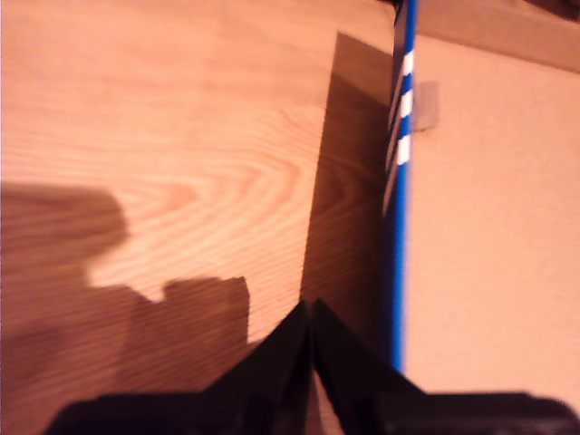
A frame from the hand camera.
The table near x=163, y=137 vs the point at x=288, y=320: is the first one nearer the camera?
No.
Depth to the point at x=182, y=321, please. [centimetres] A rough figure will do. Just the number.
15
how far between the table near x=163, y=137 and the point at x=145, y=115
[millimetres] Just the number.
10
